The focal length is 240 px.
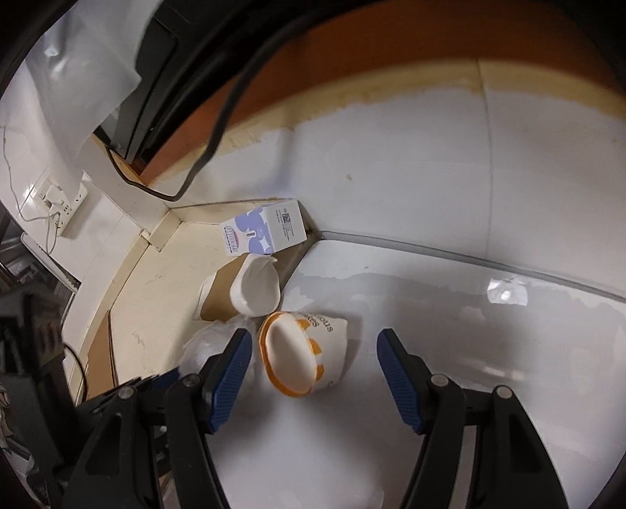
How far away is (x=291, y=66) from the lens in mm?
86

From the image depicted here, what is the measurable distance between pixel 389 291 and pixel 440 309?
3.6cm

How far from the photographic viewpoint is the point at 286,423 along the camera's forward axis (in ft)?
0.427

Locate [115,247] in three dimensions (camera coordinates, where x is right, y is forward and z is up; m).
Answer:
(-0.538, 0.483, 0.055)

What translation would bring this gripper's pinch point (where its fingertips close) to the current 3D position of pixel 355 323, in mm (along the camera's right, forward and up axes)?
(25, 20, 1)

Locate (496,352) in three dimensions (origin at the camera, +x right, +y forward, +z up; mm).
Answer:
(97, 96, -45)

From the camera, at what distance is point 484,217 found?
10.6 centimetres

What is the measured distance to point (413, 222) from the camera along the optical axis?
143 millimetres

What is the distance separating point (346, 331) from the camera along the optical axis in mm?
137

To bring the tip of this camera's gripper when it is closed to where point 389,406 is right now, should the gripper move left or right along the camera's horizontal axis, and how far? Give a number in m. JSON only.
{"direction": "right", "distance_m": 0.039}

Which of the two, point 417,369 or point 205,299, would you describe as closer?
point 417,369

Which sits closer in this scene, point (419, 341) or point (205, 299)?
point (419, 341)

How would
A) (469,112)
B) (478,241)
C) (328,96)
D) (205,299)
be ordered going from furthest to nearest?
(205,299) > (478,241) > (328,96) > (469,112)

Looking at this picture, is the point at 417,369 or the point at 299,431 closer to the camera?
the point at 417,369

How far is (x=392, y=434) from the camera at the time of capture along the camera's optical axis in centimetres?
10.0

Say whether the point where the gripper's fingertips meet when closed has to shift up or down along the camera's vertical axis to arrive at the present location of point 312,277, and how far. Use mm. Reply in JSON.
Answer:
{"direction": "up", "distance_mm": 29}

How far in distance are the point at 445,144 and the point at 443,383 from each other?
101mm

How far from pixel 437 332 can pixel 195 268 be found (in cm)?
29.9

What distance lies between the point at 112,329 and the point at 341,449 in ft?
1.818

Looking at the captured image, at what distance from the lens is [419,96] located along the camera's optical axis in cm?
7.5

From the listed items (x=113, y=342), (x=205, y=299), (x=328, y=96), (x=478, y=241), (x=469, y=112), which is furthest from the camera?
(x=113, y=342)

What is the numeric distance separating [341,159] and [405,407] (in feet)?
0.429

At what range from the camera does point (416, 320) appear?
131mm

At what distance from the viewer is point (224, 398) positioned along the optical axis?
7.4 cm

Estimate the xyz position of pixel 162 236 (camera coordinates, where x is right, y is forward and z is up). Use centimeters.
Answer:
(-33.2, 44.6, 6.9)

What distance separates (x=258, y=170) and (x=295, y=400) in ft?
0.570

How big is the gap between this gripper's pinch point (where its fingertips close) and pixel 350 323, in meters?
0.032
